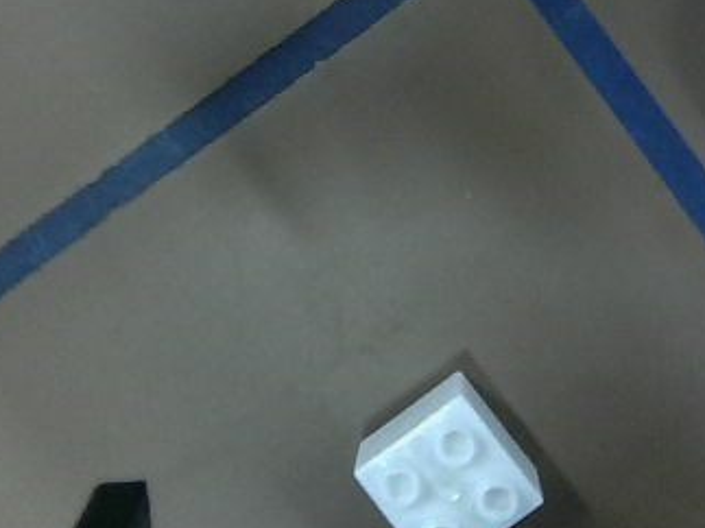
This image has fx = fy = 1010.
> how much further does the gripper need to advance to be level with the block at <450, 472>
6.7 centimetres
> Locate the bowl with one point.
not visible
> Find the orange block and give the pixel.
not found
